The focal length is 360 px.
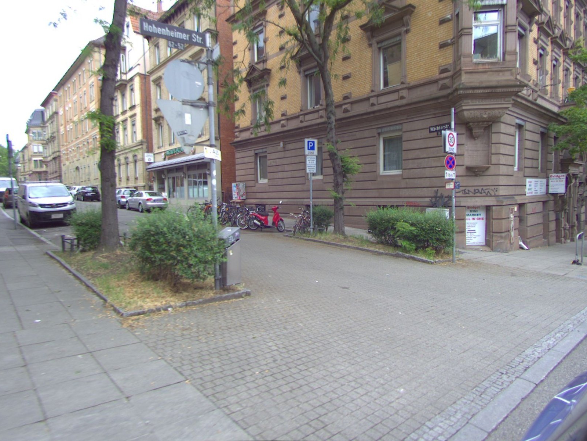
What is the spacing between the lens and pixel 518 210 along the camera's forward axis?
47.8ft

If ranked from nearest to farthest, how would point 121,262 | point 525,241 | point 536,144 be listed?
point 121,262
point 525,241
point 536,144

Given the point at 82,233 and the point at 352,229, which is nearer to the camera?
the point at 82,233

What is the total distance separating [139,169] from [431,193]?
31114 millimetres

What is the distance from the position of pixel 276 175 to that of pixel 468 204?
415 inches

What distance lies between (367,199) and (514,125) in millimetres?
6104

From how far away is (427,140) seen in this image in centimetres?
1449

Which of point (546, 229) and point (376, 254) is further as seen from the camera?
point (546, 229)

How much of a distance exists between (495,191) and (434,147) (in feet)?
8.68

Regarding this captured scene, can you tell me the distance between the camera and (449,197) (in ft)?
46.0

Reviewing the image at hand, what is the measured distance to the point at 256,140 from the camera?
72.8 ft

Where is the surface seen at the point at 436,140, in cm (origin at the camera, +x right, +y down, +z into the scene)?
(584, -314, 1526)

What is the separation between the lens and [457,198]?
13.8 m

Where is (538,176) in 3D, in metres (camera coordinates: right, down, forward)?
(10.61, -1.86, 16.48)

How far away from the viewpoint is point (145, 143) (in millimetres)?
36309

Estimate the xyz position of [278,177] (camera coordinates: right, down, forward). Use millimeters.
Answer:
(-883, -2394, 21040)

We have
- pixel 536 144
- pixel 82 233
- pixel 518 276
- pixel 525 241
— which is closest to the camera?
pixel 82 233

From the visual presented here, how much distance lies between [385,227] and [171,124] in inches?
327

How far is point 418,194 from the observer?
1494 centimetres

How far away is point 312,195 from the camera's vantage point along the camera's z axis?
19.1 metres

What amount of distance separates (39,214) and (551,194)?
23.0 m

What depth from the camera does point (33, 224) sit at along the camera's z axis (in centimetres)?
1646

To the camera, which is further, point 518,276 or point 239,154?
point 239,154
